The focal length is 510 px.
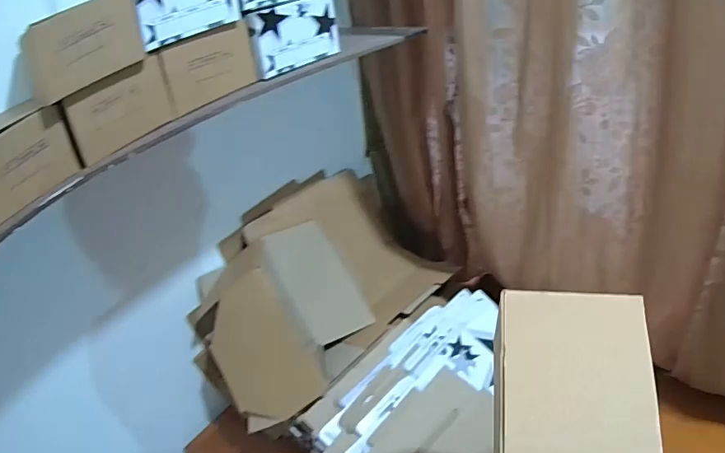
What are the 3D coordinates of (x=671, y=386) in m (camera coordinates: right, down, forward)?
(0.597, 0.318, 0.831)

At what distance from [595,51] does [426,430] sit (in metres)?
0.626

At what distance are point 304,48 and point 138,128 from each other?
0.272 m

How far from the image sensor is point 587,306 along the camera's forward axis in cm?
42.8

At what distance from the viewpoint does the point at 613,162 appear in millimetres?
674

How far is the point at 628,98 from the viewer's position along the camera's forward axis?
2.020 feet

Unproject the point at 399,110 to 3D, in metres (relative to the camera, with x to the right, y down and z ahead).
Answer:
(0.073, -0.251, 1.084)

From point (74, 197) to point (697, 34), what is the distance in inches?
39.02

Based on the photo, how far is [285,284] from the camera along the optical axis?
1018 mm

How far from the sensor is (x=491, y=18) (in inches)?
27.97

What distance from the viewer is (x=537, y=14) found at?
64.3 cm

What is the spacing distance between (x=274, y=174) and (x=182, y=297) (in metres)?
0.328

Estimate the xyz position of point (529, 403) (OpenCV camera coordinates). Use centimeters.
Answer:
(13.3, 14.6, 38.5)

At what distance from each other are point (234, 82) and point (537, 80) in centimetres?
44.0

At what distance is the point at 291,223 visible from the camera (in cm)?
111.0

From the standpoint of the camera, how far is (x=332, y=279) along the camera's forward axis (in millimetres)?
1062

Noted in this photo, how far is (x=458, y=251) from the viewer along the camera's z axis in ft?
4.098
